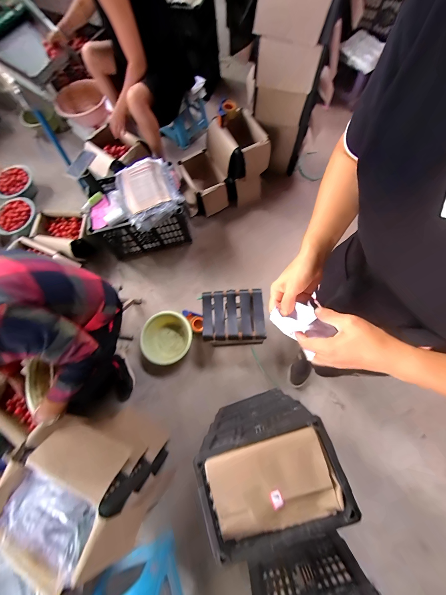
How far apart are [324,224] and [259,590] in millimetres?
944

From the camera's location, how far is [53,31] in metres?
1.306

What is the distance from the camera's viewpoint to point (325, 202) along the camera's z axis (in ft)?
1.184

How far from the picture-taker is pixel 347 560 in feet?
2.046

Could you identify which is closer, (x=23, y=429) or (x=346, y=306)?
(x=346, y=306)

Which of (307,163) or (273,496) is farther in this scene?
(307,163)

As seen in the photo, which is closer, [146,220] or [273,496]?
[273,496]

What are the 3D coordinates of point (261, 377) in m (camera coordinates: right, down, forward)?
(0.198, 0.410, 1.143)

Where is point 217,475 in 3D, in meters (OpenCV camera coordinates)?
(-0.011, 0.389, 0.490)

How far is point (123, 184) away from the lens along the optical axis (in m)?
1.077

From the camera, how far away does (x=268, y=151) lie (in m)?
1.268

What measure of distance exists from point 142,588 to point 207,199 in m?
1.702

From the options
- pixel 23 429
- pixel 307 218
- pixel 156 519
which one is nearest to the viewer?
pixel 23 429

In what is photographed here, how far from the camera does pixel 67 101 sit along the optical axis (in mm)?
1617

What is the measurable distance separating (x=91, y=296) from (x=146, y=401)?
65.8 cm

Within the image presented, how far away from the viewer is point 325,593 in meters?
0.551

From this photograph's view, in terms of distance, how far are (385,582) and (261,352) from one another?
3.371 ft

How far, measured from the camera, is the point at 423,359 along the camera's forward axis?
265 millimetres

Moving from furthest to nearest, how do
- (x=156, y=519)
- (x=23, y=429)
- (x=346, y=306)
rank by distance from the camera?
(x=156, y=519) → (x=23, y=429) → (x=346, y=306)

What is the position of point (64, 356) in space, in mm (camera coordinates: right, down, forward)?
(-458, 171, 645)

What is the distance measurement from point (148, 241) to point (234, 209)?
60.3cm

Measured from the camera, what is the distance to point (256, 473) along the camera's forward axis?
490 millimetres

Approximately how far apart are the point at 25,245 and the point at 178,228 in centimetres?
87.9
